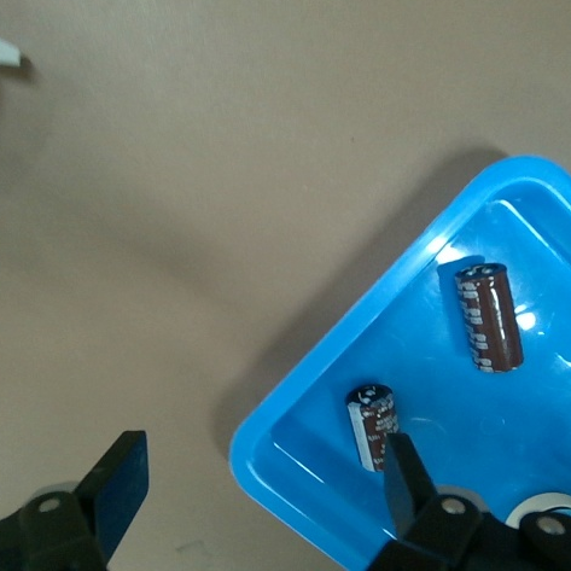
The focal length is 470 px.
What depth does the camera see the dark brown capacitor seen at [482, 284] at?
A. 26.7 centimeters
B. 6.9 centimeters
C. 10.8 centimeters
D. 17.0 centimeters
A. 26.7 centimeters
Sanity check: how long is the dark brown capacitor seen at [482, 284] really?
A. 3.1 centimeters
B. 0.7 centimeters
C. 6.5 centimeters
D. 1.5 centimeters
C. 6.5 centimeters
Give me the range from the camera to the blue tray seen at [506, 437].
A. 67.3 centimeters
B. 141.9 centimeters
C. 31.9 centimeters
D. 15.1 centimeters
C. 31.9 centimeters
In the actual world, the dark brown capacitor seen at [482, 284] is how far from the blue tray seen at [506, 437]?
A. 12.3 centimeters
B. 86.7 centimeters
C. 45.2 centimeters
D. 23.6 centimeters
A. 12.3 centimeters
